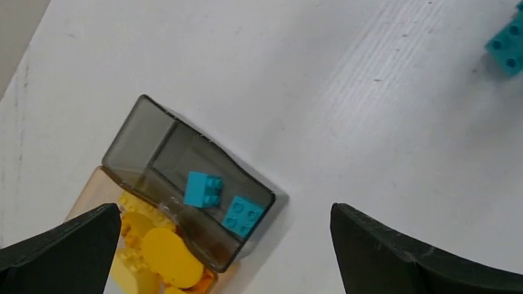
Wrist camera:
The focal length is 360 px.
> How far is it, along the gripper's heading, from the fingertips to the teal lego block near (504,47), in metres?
Approximately 0.143 meters.
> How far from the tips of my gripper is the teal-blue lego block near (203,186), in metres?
Around 0.183 meters to the teal-blue lego block near (203,186).
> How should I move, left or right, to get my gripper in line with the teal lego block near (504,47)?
I'd say right.
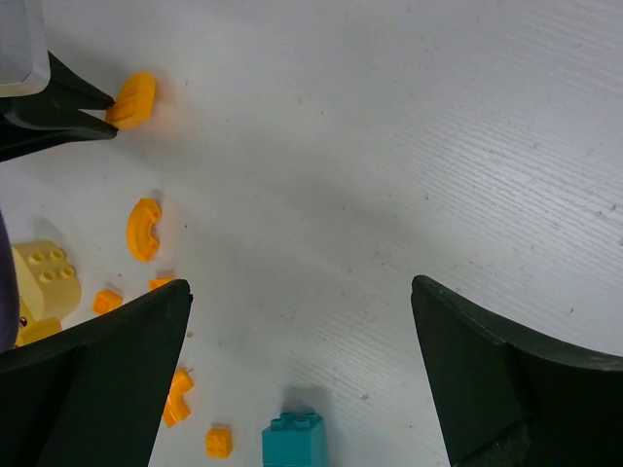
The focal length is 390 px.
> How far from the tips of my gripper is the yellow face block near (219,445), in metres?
Around 0.183 meters to the yellow face block near (219,445).
